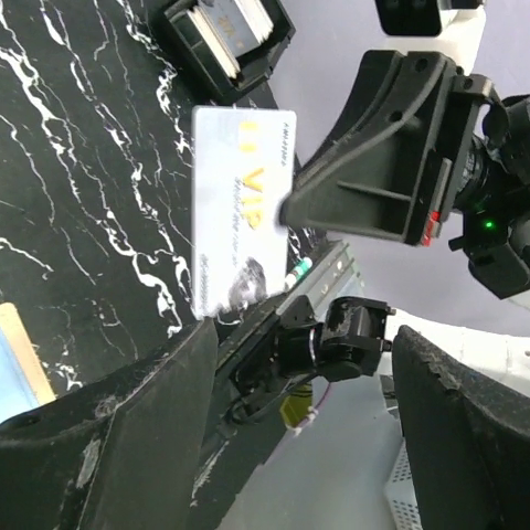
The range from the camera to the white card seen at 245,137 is 19.2 centimetres.
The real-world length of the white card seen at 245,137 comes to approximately 8.5 centimetres.
